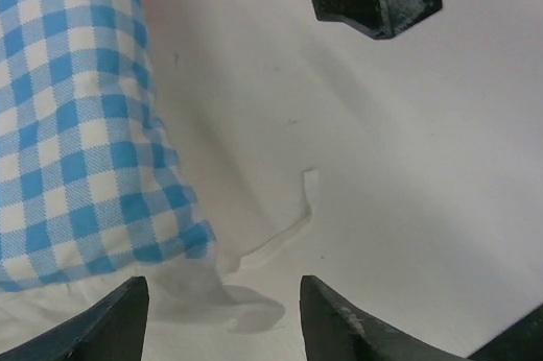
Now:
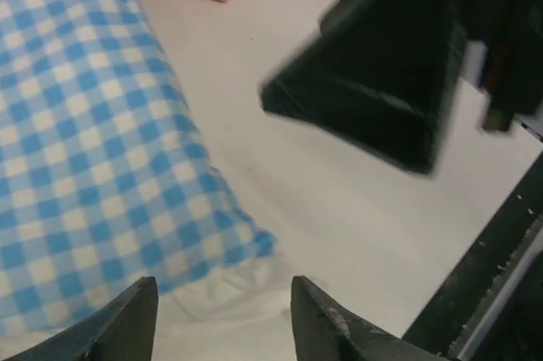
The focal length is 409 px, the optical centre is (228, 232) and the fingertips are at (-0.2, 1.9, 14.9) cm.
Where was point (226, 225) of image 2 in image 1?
[139, 215]
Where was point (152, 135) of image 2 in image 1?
[65, 76]
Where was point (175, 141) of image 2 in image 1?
[93, 87]
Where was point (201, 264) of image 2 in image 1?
[100, 261]
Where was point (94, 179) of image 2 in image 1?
out of view
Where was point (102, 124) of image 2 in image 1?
[14, 58]
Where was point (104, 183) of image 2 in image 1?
[4, 136]
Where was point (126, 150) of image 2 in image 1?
[33, 95]
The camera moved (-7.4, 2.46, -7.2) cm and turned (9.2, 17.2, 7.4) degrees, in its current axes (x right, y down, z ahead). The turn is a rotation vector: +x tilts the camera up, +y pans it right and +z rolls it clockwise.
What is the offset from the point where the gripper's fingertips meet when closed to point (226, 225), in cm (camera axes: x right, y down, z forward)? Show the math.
Same point in image 1: (139, 215)
Lens distortion: small
Without the rotation = (139, 215) rotated by (-9.2, -17.2, -7.4) degrees = (-2, 305)
Shift in x = -2 - 226 = -228 px
Pixels from centre = -2 - 228 = -230 px
Depth = (focal length × move right - pixels from centre × move ahead) / shift = (409 × (-7.4) - (-230) × (-7.2)) / (-228) = (-3026.6 - 1656) / (-228) = -4682.6 / (-228) = 20.5 cm
Right of the camera = (x - centre x) × depth / focal length = (226 - 228) × 20.5 / 409 = -0.1 cm
Down from the camera = (y - centre y) × depth / focal length = (225 - 232) × 20.5 / 409 = -0.4 cm
From the fingertips = (right, down, depth) - fingertips = (-0.1, -0.4, 20.5) - (-0.2, 1.9, 14.9) = (0.1, -2.3, 5.6) cm
Between the fingers? no
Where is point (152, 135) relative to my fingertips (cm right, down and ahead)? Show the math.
Same point in image 1: (65, 76)
Lens distortion: small
Without the rotation = (65, 76) rotated by (-9.2, -17.2, -7.4) degrees = (-108, 159)
Shift in x = -108 - 152 = -260 px
Pixels from centre = -108 - 228 = -336 px
Depth = (focal length × move right - pixels from centre × move ahead) / shift = (409 × (-7.4) - (-336) × (-7.2)) / (-260) = (-3026.6 - 2419.2) / (-260) = -5445.8 / (-260) = 20.9 cm
Right of the camera = (x - centre x) × depth / focal length = (152 - 228) × 20.9 / 409 = -3.9 cm
Down from the camera = (y - centre y) × depth / focal length = (135 - 232) × 20.9 / 409 = -5.0 cm
From the fingertips = (right, down, depth) - fingertips = (-3.9, -5.0, 20.9) - (-0.2, 1.9, 14.9) = (-3.7, -6.9, 6.0) cm
Between the fingers? no
